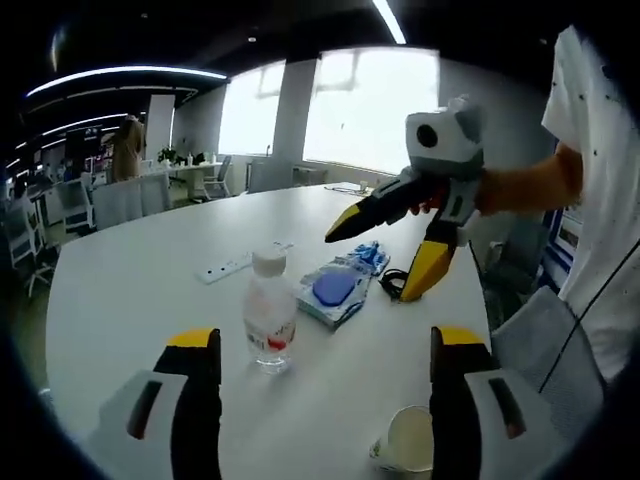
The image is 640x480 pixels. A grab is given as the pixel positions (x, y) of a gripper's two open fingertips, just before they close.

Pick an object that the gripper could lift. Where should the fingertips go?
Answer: [[237, 279], [301, 284]]

